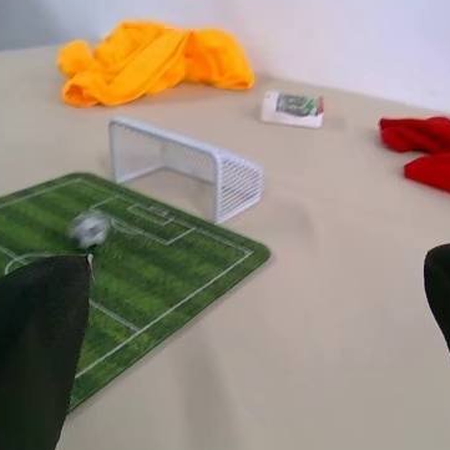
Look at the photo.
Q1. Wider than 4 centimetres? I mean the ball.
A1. no

